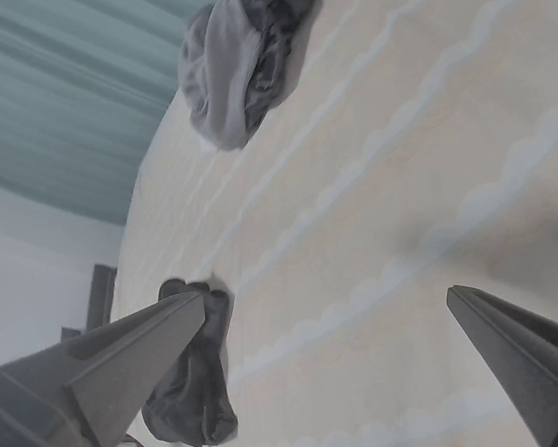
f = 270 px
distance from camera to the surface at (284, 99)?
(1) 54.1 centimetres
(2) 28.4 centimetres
(2)
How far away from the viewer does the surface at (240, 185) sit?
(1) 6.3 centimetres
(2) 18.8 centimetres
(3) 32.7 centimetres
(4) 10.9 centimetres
(3)
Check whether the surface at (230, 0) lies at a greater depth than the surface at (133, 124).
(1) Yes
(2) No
(2)
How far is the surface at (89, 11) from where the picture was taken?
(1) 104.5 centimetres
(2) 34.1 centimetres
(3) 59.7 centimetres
(1)
